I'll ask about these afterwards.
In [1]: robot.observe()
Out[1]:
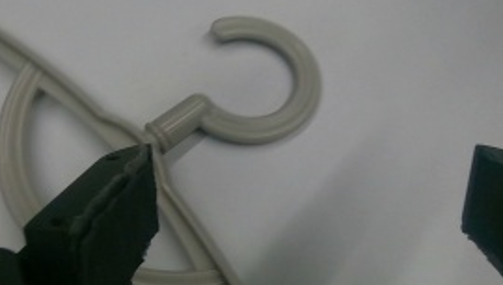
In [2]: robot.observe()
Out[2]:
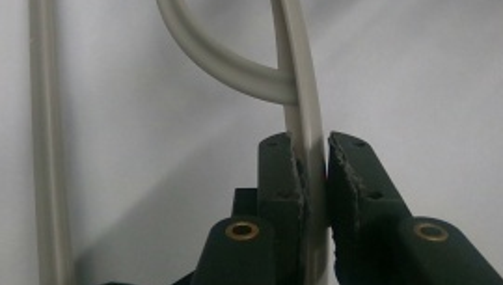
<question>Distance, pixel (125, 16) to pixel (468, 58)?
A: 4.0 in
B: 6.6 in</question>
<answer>B: 6.6 in</answer>
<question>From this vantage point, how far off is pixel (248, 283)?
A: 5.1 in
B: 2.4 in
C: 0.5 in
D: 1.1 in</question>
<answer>B: 2.4 in</answer>
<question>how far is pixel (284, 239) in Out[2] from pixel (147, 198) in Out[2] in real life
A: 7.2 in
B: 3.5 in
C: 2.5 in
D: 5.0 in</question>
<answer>B: 3.5 in</answer>
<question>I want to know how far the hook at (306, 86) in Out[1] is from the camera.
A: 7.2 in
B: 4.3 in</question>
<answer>A: 7.2 in</answer>
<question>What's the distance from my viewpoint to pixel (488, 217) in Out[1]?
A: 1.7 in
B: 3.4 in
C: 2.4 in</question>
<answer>B: 3.4 in</answer>
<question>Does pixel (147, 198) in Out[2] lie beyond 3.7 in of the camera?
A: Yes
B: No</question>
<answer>A: Yes</answer>
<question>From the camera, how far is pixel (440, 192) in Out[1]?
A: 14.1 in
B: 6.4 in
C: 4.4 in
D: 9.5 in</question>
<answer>B: 6.4 in</answer>
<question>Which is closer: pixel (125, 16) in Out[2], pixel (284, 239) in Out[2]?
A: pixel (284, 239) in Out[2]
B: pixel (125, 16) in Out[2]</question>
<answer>A: pixel (284, 239) in Out[2]</answer>
